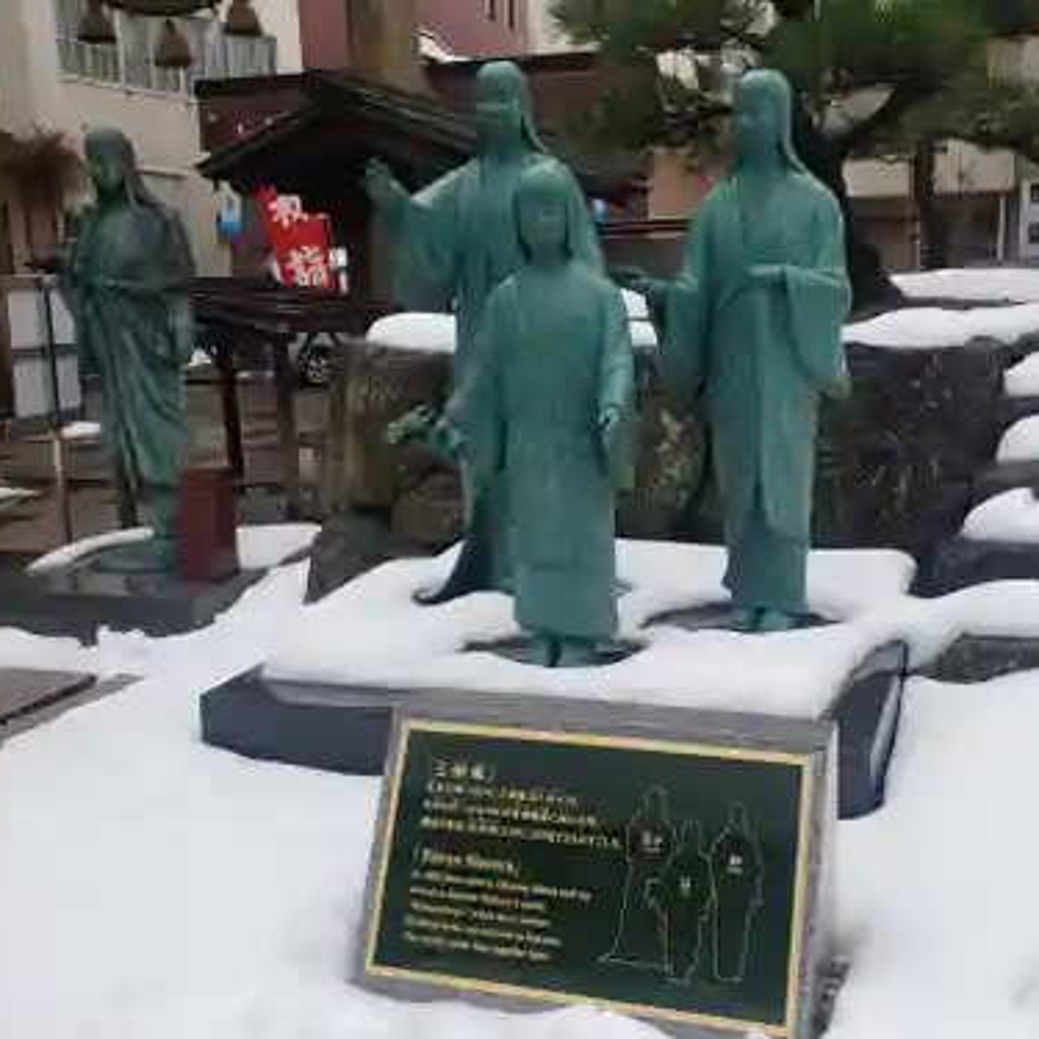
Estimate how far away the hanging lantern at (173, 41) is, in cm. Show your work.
Edge pixels: (172, 18), (172, 69)
Real size ≈ 32.6 cm
Apparent size = 69 − 18 = 51 px
Focal length ≈ 1490 px
Depth = focal length × real size ÷ apparent size = 1490 × 32.6 ÷ 51 = 952.4 cm
